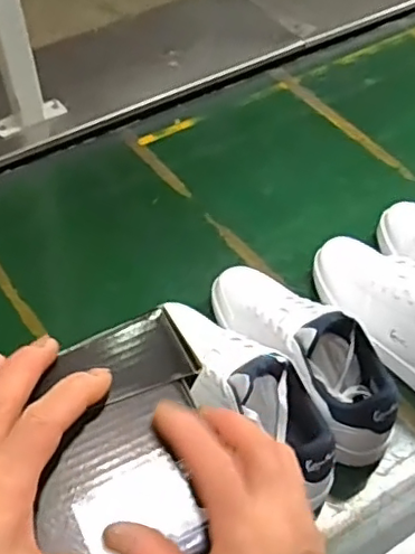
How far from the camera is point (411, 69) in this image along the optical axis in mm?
1177

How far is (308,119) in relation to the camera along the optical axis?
109.3cm

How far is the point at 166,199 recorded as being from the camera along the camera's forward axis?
96.1 cm

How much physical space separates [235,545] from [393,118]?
3.109ft

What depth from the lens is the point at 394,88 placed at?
1144 mm

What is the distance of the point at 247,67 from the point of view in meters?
1.16

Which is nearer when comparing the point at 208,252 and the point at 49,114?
the point at 208,252

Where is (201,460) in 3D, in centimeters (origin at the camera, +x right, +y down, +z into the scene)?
(-0.2, 8.3, 28.2)

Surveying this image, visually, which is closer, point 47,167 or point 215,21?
point 47,167

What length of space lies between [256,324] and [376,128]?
1.667 ft

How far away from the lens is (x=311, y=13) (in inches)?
49.25

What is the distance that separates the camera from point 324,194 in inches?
38.36

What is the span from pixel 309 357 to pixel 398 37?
80.3 cm

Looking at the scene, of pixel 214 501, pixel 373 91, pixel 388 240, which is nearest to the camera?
pixel 214 501

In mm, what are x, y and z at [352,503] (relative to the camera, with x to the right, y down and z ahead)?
(153, 237, 658)

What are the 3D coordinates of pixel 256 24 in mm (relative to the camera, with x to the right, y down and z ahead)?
(83, -432, 1221)

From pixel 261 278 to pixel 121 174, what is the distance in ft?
1.10

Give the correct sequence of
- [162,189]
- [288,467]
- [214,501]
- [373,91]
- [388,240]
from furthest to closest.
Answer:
1. [373,91]
2. [162,189]
3. [388,240]
4. [288,467]
5. [214,501]

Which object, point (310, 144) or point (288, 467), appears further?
point (310, 144)

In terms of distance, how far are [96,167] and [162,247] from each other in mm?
192

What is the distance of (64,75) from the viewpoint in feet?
3.56

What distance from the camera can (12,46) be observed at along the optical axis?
0.93 meters

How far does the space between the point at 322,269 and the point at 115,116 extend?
17.57 inches
